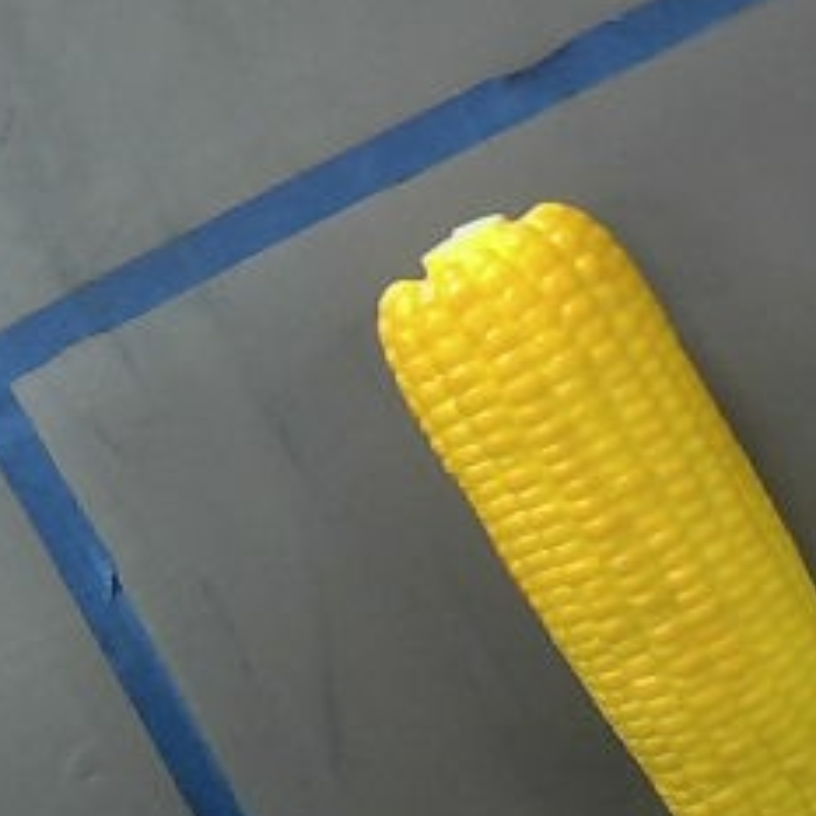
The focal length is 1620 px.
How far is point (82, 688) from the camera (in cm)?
34.5
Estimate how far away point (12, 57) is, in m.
0.326
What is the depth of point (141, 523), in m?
0.340
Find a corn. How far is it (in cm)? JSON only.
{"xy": [548, 379], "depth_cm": 29.0}
